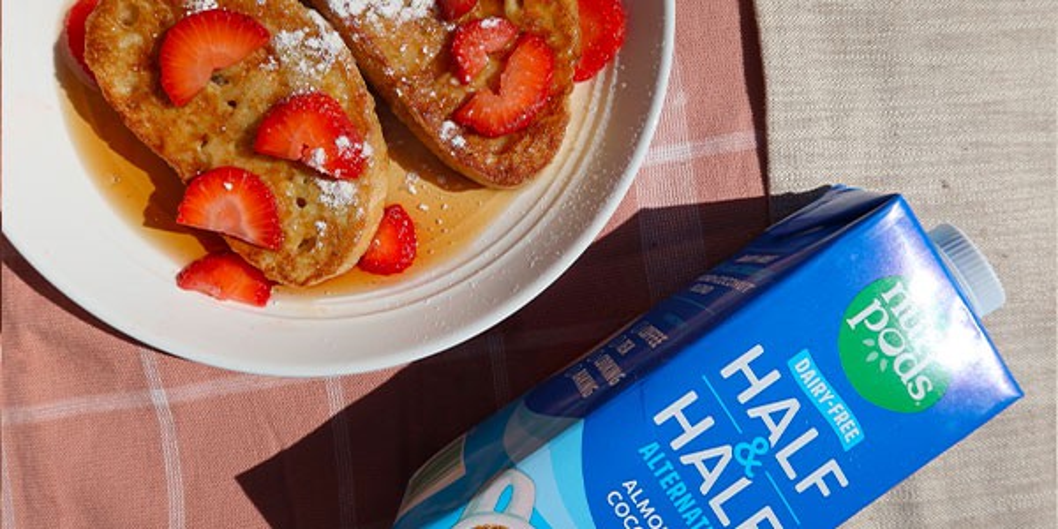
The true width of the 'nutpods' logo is 0.041 m.
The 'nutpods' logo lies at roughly 0.429 m from the camera.
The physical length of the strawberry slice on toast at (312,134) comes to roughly 0.035 m.
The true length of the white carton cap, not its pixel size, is 0.031 m.
